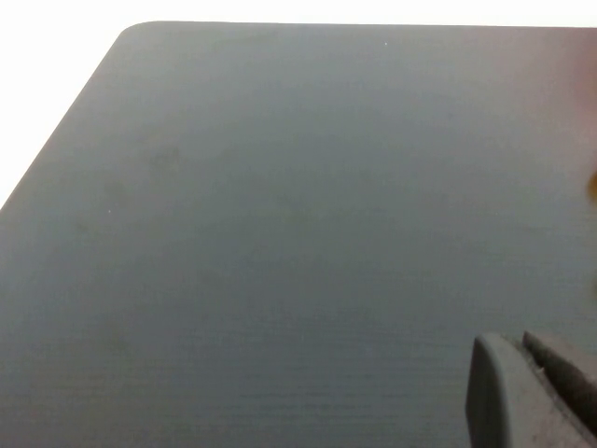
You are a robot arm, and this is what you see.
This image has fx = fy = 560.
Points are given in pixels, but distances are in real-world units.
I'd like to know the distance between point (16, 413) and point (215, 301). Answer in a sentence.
A string stretched from point (16, 413) to point (215, 301) would measure 9.3 cm.

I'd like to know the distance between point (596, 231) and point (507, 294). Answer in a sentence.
A string stretched from point (596, 231) to point (507, 294) would measure 7.7 cm.

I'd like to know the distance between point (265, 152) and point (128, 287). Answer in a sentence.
A string stretched from point (265, 152) to point (128, 287) would measure 13.7 cm.

